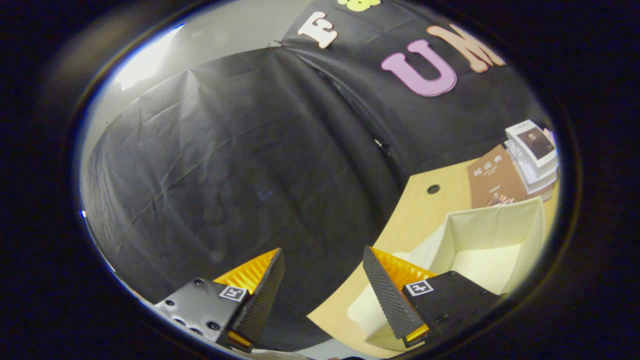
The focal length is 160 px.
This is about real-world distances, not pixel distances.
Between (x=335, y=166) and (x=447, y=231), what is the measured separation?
1.701 feet

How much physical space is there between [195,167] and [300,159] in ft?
1.261

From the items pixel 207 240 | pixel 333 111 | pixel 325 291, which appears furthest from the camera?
pixel 333 111

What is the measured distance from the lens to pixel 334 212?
0.638 m

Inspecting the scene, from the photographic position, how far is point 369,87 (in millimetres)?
673

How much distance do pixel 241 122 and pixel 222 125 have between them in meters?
0.074

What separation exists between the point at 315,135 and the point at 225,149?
356 mm

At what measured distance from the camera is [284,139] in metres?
0.581

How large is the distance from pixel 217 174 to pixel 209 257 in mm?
318

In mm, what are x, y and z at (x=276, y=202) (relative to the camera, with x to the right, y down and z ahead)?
(-156, 63, 531)

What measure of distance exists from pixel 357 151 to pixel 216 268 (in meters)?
0.806

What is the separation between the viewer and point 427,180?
0.586 meters

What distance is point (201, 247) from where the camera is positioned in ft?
1.261

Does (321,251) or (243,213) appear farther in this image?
(321,251)

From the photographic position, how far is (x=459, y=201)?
0.390m

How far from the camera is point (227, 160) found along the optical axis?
1.545 ft

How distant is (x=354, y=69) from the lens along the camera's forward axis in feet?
2.079

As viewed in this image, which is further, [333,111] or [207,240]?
[333,111]

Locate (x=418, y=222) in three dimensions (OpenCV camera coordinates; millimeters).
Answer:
(329, 145, 491)

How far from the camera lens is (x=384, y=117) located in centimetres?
73.9

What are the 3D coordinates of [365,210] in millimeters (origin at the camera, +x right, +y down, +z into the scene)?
(186, 123, 710)

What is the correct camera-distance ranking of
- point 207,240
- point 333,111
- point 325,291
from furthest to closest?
1. point 333,111
2. point 325,291
3. point 207,240

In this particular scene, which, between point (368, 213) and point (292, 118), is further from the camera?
point (368, 213)
